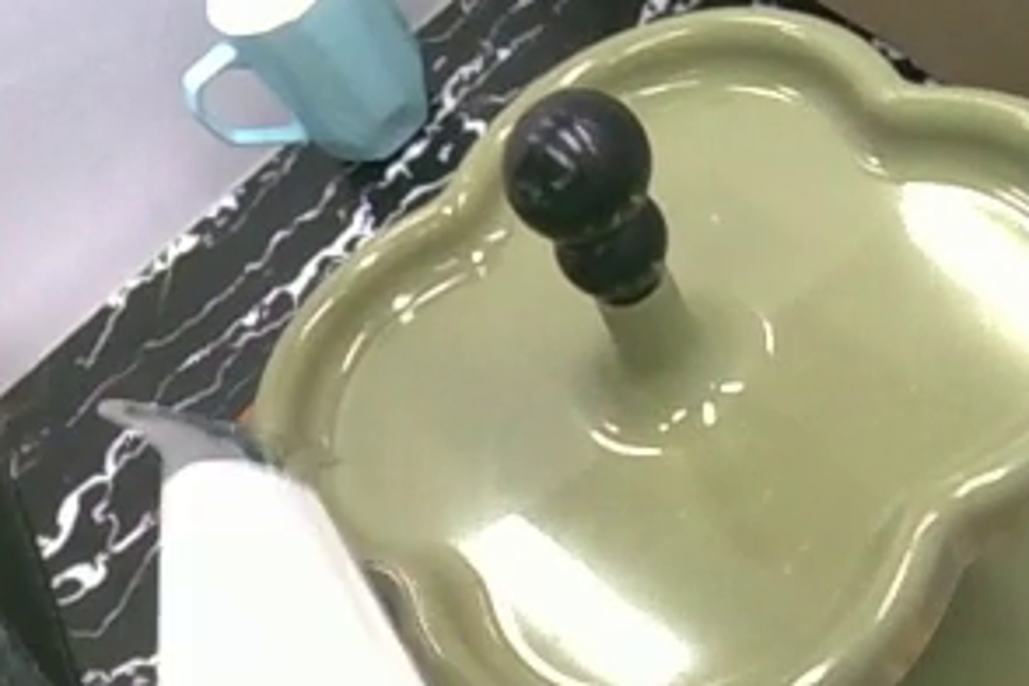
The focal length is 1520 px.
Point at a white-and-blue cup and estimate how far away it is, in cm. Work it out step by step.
Position in the image: (302, 15)
Opposite edges: (205, 13), (419, 48)
Span in the image = sqrt((419 - 205)**2 + (48 - 13)**2) = 217 px
Real span ~ 10.9 cm
Depth = focal length * real span / span in the image = 1520 * 10.9 / 217 = 76.4 cm
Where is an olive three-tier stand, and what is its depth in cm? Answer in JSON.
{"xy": [827, 393], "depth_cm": 32.4}
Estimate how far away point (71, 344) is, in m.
0.858
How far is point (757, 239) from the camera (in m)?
0.354
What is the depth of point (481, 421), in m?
0.362
